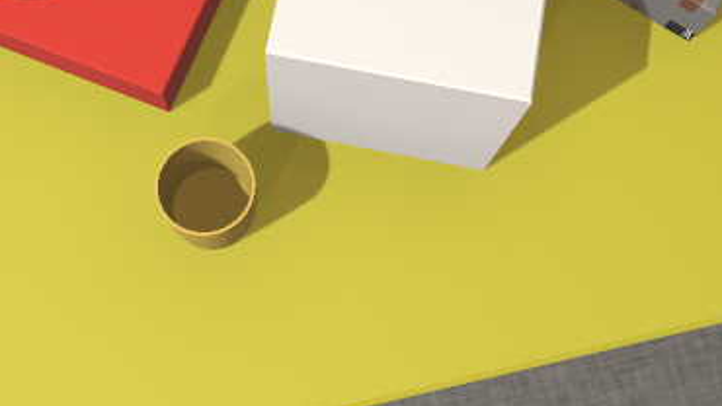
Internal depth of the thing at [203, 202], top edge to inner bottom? about 29mm
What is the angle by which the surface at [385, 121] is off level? about 90 deg
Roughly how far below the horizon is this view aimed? about 77 deg
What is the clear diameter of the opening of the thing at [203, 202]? about 28mm
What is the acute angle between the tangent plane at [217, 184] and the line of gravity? about 90 deg
